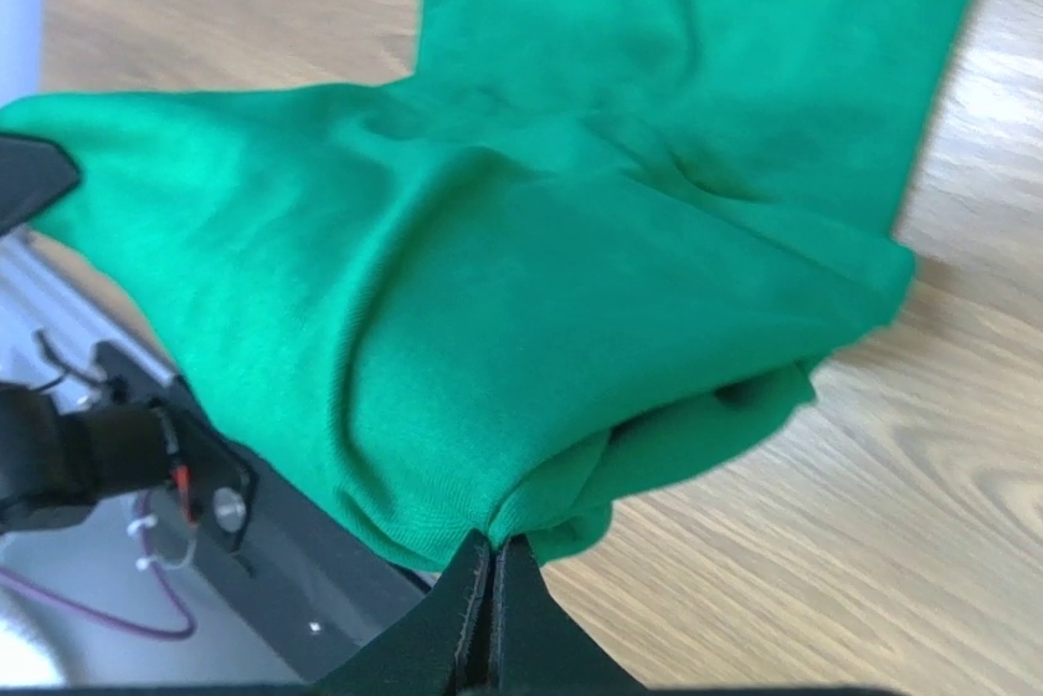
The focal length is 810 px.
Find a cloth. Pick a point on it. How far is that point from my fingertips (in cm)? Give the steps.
Where the fingertips would meet: at (499, 547), depth ≈ 14.9 cm
Cloth: at (610, 192), depth ≈ 24.3 cm
Ahead = object depth − fingertip depth = 24.3 − 14.9 = 9.4 cm
Right of the fingertips ≈ 3.0 cm
Down from the fingertips ≈ -9.4 cm
Total distance = √(ahead² + right² + down²) = √(9.4² + 3.0² + (-9.4)²) = 13.6 cm
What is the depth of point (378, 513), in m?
0.158
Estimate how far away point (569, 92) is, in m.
0.326
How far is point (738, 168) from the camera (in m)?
0.286
